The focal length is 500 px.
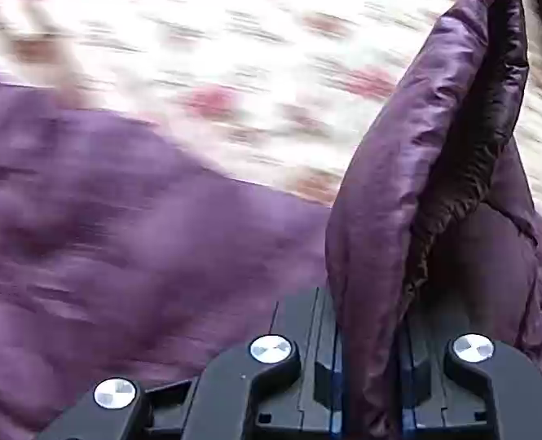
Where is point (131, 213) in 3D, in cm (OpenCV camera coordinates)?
(-5.9, -0.1, 20.7)

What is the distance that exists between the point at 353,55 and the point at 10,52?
0.219 meters

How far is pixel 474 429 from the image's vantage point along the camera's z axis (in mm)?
67

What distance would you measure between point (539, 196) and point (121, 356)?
252 millimetres

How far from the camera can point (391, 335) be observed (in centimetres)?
8.3

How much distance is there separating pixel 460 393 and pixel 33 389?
0.499 ft

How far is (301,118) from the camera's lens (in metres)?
0.278

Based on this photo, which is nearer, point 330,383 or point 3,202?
point 330,383

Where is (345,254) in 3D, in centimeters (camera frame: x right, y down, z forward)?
(1.3, 0.6, 9.1)

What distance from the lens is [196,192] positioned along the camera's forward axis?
0.718 feet

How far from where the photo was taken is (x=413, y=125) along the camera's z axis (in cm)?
9.1

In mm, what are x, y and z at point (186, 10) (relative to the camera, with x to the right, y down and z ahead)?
(-59, -134, 304)

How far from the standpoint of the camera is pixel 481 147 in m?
0.106

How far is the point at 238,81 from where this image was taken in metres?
0.282

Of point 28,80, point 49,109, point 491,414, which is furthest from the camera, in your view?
point 28,80

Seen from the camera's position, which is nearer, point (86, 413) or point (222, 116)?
point (86, 413)

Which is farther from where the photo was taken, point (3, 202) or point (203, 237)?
point (203, 237)

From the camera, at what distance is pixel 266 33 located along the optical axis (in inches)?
12.07

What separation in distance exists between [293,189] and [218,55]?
0.324ft

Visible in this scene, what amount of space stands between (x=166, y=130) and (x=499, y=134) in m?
0.187

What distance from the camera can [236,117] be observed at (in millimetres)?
269

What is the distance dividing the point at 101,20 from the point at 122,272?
170 millimetres

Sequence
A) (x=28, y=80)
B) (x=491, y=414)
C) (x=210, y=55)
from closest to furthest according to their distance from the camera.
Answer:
(x=491, y=414), (x=28, y=80), (x=210, y=55)
